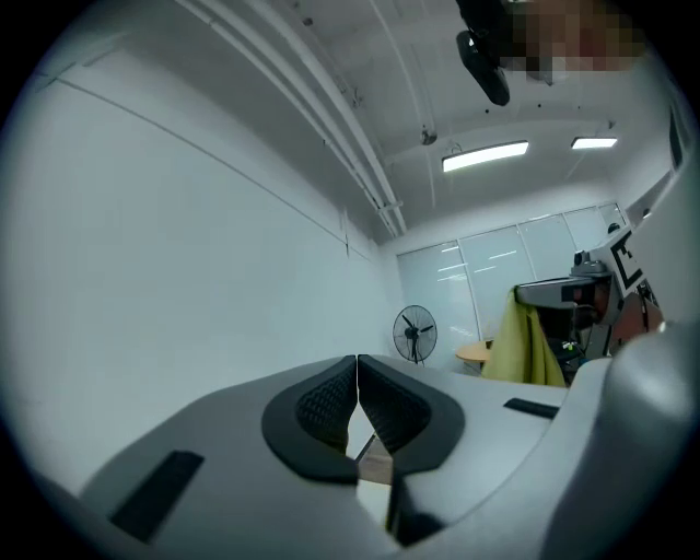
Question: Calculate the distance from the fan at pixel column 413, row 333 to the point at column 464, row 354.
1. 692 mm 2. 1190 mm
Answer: 1

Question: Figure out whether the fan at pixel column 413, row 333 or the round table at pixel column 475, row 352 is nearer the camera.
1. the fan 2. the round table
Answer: 2

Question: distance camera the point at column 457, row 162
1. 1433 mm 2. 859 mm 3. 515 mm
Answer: 1

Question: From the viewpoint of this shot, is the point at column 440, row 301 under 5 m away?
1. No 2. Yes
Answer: 2

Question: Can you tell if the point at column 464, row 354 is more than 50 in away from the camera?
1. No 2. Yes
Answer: 2

